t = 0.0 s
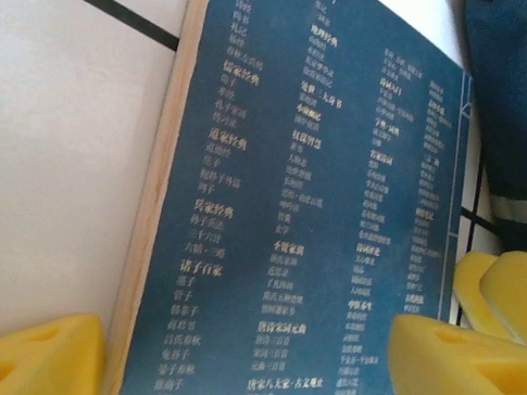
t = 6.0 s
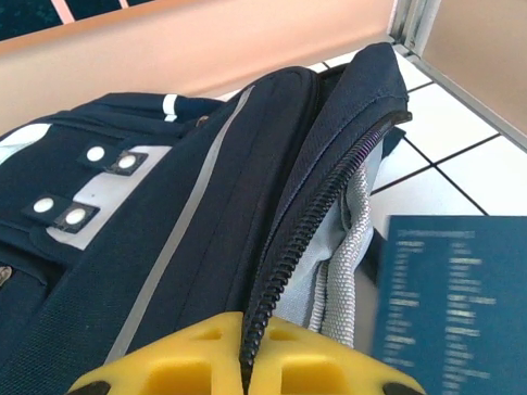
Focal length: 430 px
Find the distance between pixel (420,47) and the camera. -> 24 inches
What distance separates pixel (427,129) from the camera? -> 18 inches
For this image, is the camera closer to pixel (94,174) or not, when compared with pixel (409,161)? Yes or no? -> Yes
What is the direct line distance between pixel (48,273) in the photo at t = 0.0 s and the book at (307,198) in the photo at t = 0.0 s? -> 3 inches
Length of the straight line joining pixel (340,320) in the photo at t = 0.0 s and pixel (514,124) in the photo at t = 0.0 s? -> 4 inches
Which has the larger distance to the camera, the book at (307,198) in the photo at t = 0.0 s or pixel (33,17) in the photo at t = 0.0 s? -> The book at (307,198) in the photo at t = 0.0 s
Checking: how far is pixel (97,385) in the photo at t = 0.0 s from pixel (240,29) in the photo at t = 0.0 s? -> 4 inches
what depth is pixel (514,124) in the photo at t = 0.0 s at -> 7 inches
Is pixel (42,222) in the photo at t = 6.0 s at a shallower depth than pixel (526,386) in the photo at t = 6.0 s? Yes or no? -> No
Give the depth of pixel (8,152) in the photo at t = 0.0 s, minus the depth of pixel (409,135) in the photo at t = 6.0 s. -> -15 inches
